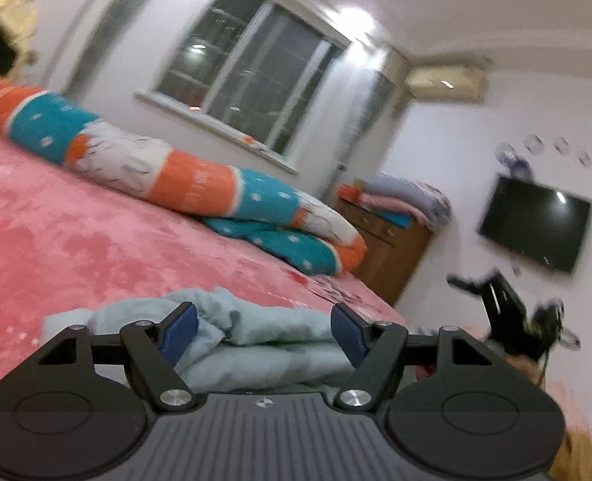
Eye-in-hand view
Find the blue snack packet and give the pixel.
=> not in view
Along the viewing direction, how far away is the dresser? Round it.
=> approximately 6 ft
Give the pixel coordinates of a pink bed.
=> [57, 237]
